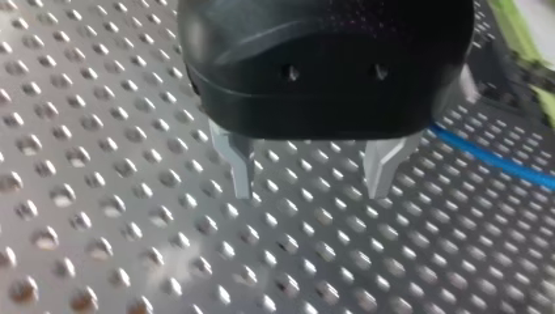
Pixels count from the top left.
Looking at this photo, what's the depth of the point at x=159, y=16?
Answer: 25.1 centimeters
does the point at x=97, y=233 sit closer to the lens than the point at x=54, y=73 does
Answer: Yes
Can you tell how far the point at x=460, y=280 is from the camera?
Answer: 22.0 centimeters
